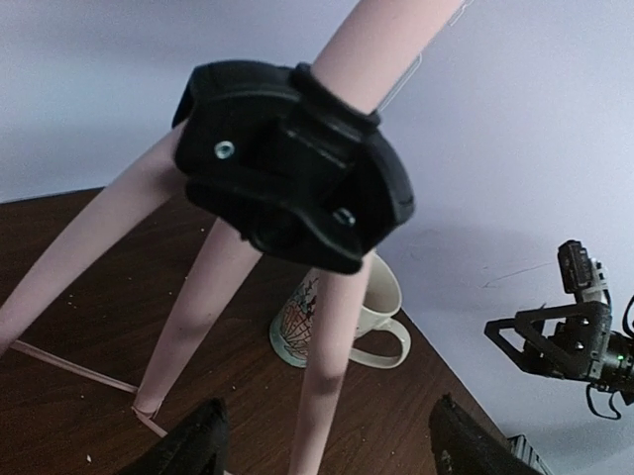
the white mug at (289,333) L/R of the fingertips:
Left
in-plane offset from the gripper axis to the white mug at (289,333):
Left by 43mm, down by 138mm
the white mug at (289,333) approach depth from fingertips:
206mm
